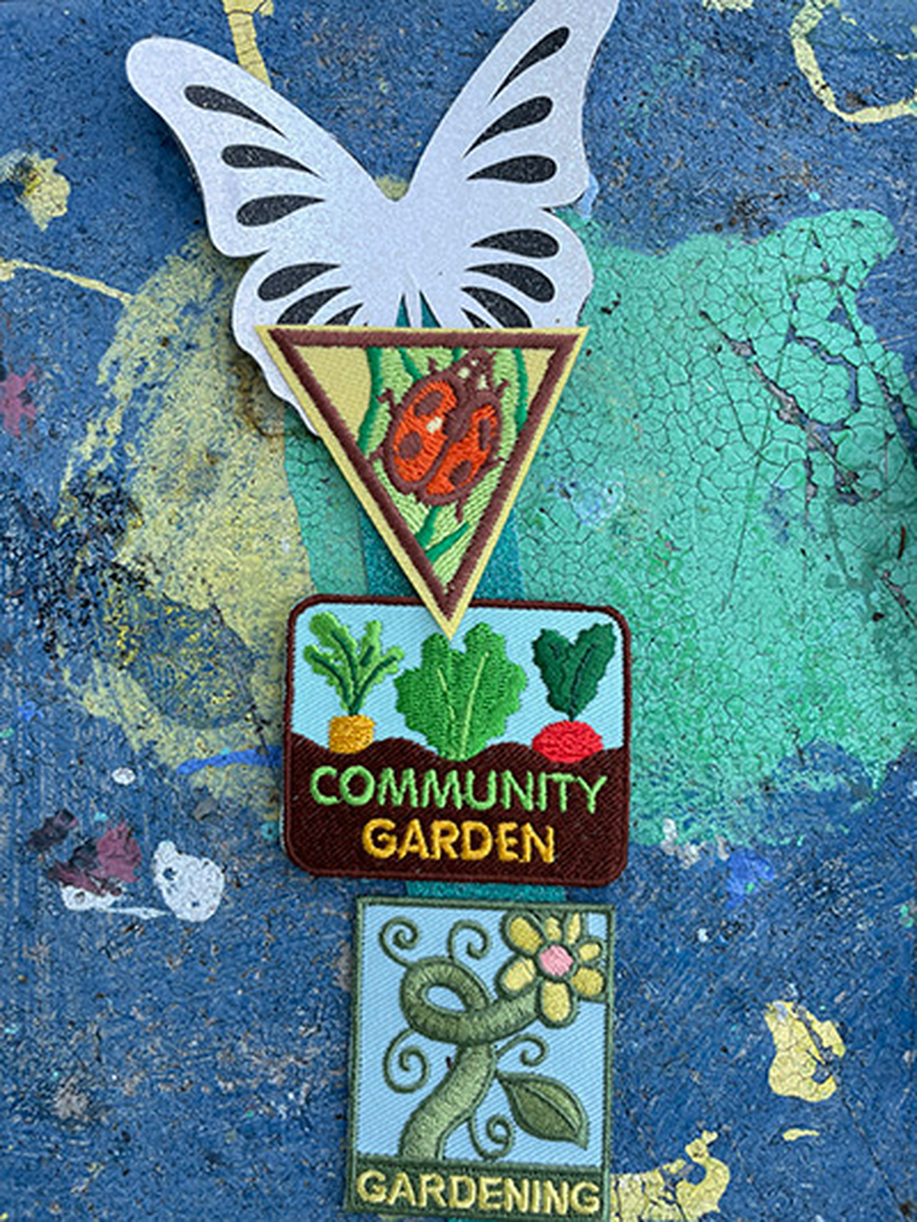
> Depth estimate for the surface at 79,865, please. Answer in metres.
0.240 m.
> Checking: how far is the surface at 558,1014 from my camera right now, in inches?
9.2 in.
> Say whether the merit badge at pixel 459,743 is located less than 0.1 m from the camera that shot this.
No.
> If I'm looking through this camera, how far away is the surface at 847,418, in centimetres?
24.2 cm.
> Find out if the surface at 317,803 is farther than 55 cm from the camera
No.
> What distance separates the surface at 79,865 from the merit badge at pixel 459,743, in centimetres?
6.6 cm.
